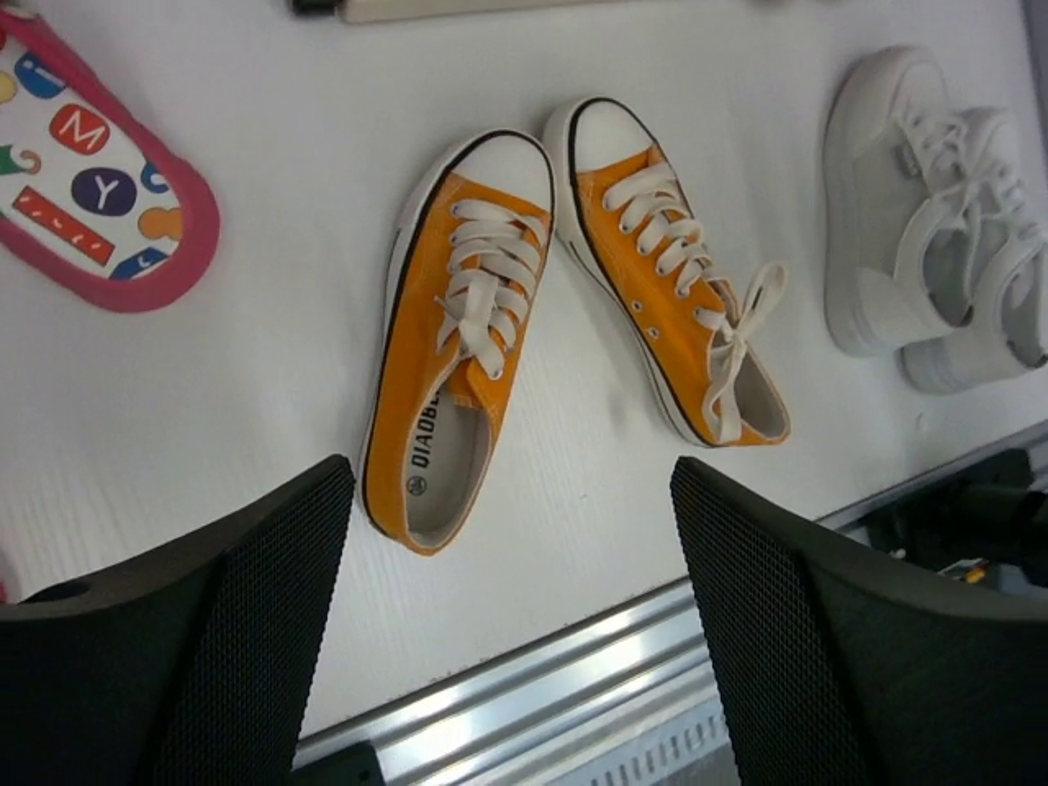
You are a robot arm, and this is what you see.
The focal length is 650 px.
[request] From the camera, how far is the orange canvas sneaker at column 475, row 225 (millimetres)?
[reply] approx. 352 mm
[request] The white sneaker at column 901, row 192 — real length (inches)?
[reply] approx. 9.0 in
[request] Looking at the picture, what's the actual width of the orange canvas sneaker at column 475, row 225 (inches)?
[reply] approx. 3.0 in
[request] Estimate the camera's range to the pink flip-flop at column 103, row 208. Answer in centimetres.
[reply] approx. 29.8 cm
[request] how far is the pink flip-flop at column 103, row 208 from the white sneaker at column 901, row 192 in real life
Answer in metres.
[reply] approx. 0.501 m
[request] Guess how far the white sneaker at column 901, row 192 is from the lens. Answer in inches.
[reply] approx. 18.1 in
